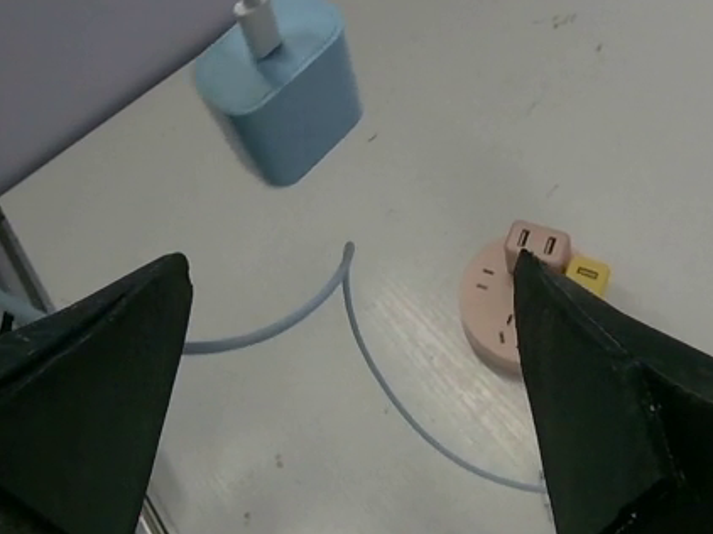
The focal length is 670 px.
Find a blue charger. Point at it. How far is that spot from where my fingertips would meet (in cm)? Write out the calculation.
Where the fingertips would meet: at (347, 271), depth ≈ 14.9 cm
Blue charger: at (288, 103), depth ≈ 17.5 cm
Ahead = object depth − fingertip depth = 17.5 − 14.9 = 2.6 cm
Right of the fingertips ≈ -1.7 cm
Down from the fingertips ≈ -4.1 cm
Straight-line distance = √(ahead² + right² + down²) = √(2.6² + (-1.7)² + (-4.1)²) = 5.1 cm
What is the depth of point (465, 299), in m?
0.481
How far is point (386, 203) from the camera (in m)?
0.567
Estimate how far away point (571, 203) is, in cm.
53.5
